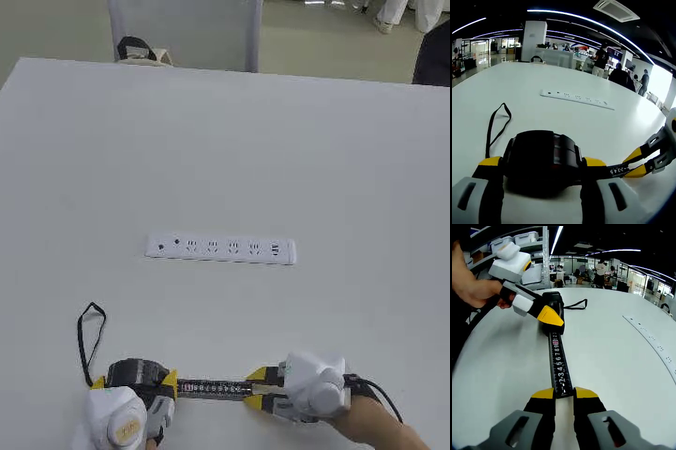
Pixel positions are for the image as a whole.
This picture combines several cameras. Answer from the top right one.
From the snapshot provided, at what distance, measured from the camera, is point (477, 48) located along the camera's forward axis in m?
2.847

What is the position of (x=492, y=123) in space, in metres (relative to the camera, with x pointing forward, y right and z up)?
(0.165, -0.149, -0.026)

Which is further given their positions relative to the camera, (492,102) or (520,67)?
(520,67)

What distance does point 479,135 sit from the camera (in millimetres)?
132

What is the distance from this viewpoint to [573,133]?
0.682 feet

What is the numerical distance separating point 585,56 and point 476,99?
5.276m

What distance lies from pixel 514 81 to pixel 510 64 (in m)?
0.436

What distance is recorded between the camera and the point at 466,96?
20.7cm

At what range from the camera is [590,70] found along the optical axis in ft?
8.751

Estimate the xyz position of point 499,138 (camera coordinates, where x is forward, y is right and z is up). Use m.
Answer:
(0.147, -0.115, -0.050)

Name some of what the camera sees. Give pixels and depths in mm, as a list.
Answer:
- tape measure [541, 149]: 73 mm

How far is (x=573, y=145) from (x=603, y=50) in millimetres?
2761

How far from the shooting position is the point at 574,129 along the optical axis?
0.721 feet

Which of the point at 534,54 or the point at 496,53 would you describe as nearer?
the point at 534,54

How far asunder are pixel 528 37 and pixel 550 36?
5.339 feet

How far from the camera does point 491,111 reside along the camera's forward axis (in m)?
0.194

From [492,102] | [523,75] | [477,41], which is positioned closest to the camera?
[492,102]

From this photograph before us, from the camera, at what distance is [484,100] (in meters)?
0.217
